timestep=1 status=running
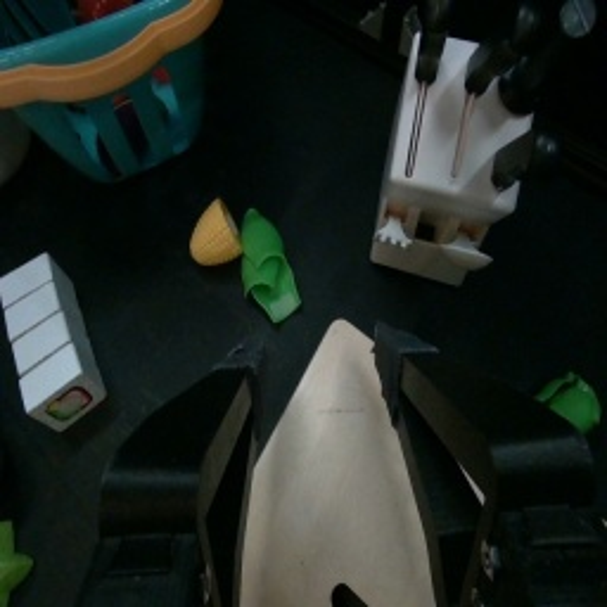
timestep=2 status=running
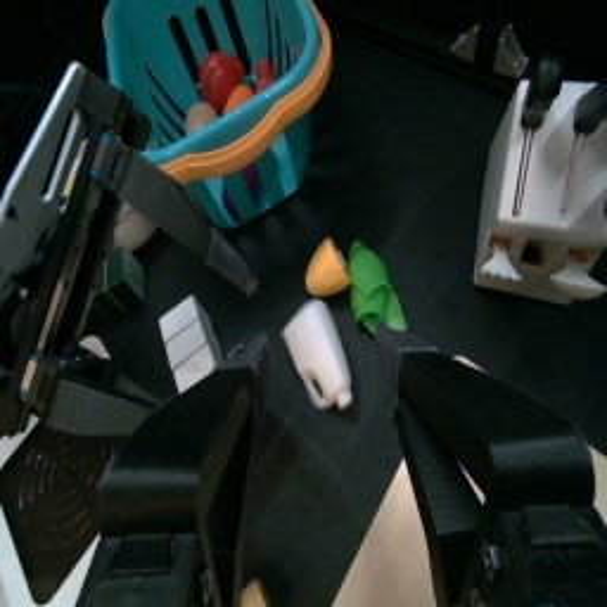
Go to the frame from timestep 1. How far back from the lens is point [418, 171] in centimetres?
21.3 cm

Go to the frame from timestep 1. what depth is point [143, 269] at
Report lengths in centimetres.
30.5 cm

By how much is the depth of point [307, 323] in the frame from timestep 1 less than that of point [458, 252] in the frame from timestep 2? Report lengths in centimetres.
5.3 cm

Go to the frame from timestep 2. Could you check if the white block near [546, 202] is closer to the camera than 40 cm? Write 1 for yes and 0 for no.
1

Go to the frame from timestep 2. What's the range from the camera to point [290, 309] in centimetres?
35.4 cm

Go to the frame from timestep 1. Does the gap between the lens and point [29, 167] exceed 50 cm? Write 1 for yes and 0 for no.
0

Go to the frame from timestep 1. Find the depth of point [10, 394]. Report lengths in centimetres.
26.8 cm

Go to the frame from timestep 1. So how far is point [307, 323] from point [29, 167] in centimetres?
29.2 cm

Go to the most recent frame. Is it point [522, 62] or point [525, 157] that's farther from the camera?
point [522, 62]

